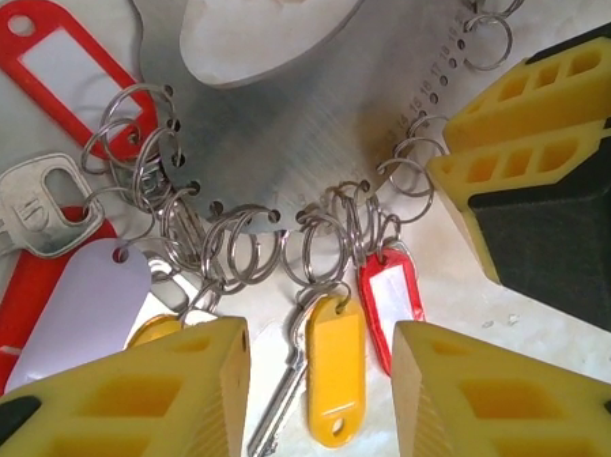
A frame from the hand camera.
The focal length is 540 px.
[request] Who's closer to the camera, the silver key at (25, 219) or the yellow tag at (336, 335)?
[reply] The silver key.
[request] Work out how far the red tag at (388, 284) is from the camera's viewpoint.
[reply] 18.8 cm.
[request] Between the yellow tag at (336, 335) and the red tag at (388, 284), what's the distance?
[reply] 2.7 cm.
